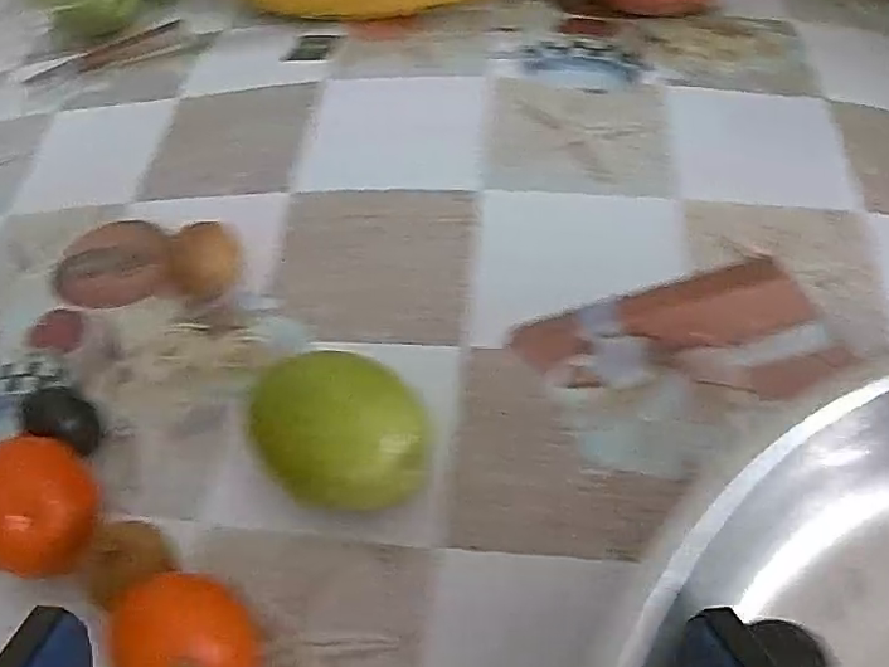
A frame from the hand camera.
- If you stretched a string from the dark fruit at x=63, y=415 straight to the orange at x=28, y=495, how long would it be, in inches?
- Approx. 1.3 in.
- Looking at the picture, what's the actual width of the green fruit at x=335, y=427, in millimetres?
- Approx. 44 mm.
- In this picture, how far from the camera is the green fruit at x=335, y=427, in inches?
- Approx. 7.1 in.
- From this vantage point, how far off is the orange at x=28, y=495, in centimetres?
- Approx. 19.0 cm.
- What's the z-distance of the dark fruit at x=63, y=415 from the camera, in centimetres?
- Approx. 21.6 cm.
